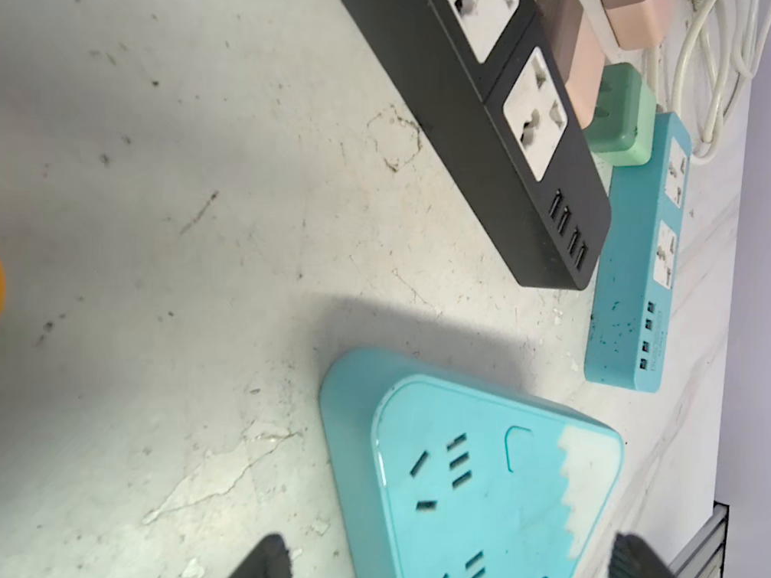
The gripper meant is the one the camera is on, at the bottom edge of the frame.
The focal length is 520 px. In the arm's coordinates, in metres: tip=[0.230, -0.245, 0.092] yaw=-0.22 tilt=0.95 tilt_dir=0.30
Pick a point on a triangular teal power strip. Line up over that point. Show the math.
Triangular teal power strip: at (474, 472)
Going straight down, the gripper lands at: (238, 462)
Error right in the image ≈ 0.059 m
Error up in the image ≈ -0.012 m
Image right, in the arm's axes = (cos(yaw), sin(yaw)) = (cos(-0.22), sin(-0.22)) = (0.976, -0.218)
Image up, in the arm's axes = (-sin(yaw), cos(yaw)) = (0.218, 0.976)
Move = error right · image right + error up · image up = 0.059 · (0.976, -0.218) + (-0.012) · (0.218, 0.976) = (0.055, -0.025) m
Target = tip + move = (0.230, -0.245) + (0.055, -0.025) = (0.285, -0.270) m
Length of the move = √(0.055² + (-0.025)²) = 0.060 m
Lined up before moving (within 0.02 m)? 0.060 ≥ 0.02, so no
